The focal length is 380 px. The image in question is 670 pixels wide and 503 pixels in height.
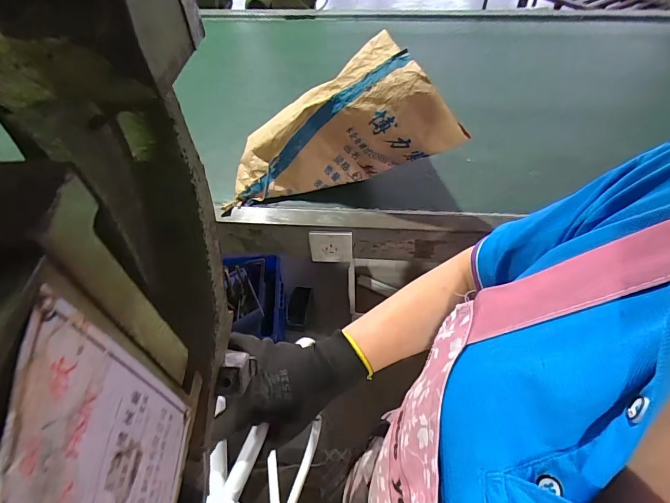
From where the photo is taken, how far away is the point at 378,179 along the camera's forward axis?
87.2cm

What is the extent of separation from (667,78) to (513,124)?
1.413 ft

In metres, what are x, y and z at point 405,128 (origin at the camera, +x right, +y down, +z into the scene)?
(0.132, -0.231, 0.716)

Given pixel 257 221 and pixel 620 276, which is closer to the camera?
pixel 620 276

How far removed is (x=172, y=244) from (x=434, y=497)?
0.187 metres

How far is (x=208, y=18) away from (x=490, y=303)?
1.378m

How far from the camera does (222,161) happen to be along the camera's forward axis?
4.481 ft

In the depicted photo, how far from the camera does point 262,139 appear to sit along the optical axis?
0.834 m

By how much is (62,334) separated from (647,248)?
24.6 centimetres

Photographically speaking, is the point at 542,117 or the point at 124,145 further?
the point at 542,117

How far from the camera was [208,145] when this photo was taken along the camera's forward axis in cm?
130.2

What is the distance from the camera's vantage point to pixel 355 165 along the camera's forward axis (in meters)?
0.833

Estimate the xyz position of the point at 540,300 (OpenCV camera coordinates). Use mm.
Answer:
(117, 28, 216)

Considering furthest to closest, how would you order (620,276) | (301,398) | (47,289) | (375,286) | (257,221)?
(375,286) > (257,221) > (301,398) > (620,276) > (47,289)

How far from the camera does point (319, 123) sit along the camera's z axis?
758 millimetres

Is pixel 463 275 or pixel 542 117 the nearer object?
pixel 463 275

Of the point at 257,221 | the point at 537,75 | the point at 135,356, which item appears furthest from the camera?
the point at 537,75

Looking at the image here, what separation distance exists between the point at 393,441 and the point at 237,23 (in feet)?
4.646

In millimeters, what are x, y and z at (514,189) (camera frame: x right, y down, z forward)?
(481, -167, 1023)

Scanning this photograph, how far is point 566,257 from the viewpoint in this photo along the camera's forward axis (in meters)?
0.237

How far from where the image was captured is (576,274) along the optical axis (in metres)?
0.211

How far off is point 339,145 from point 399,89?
0.540 feet

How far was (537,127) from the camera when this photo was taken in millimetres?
1245
